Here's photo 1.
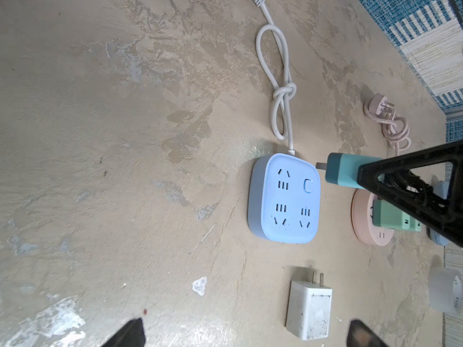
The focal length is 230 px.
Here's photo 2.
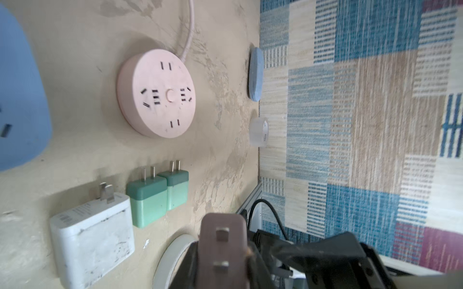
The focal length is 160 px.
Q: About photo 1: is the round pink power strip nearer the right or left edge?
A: right
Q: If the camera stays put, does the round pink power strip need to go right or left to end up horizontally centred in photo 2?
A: right
